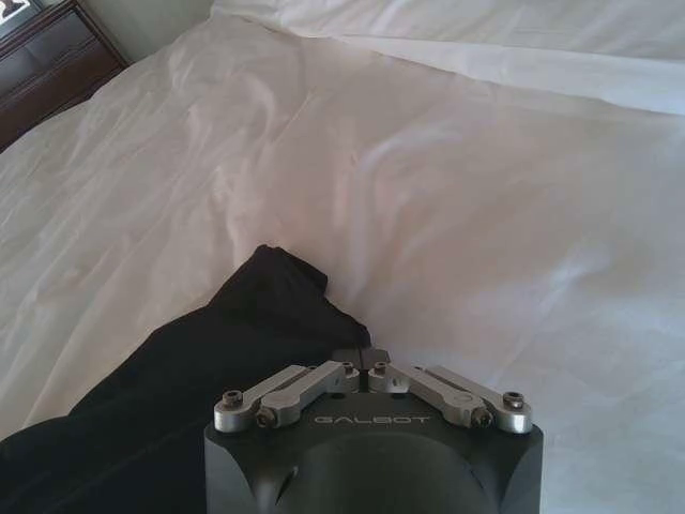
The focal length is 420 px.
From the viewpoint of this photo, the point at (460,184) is 32cm away.
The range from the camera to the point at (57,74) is 246cm.
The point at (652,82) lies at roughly 25cm from the camera.
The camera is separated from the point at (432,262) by 28cm.
